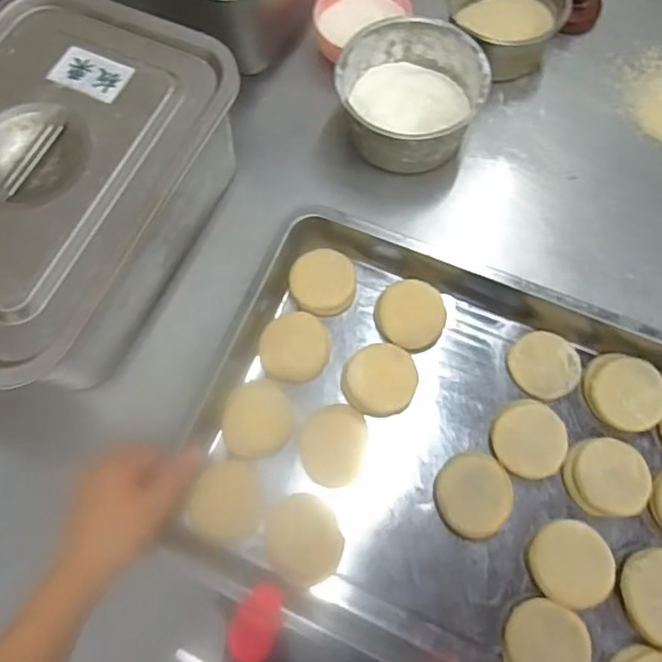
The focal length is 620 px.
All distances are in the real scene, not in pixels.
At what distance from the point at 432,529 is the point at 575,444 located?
0.483 ft

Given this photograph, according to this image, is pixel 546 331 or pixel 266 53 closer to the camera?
pixel 546 331

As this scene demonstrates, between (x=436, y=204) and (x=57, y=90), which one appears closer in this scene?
(x=57, y=90)

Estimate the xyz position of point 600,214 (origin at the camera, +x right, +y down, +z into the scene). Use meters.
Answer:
(0.285, -0.125, 0.643)

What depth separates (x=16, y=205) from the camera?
1.634ft

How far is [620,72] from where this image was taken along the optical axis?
686 mm

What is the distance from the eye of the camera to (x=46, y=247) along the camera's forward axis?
480mm

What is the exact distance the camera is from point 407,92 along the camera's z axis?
0.663m

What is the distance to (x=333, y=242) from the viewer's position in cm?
62.4

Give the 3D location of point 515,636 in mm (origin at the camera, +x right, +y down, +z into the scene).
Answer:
(147, 239, 535)

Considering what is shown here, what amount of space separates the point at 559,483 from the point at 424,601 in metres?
0.154

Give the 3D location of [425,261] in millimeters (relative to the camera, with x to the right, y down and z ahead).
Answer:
(97, -74, 629)

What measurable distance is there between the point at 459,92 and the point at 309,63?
0.182 metres

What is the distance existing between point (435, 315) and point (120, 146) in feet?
1.079

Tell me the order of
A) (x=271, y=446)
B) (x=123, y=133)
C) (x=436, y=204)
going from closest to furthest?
(x=123, y=133) → (x=271, y=446) → (x=436, y=204)

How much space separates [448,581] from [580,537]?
116 mm

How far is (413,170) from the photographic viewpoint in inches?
25.80

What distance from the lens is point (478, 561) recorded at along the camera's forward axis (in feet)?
1.833

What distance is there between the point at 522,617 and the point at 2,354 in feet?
1.507

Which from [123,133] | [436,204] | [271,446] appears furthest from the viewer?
[436,204]

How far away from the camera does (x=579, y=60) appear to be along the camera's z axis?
0.693m

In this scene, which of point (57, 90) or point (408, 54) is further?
point (408, 54)

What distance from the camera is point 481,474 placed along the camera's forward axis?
1.824ft
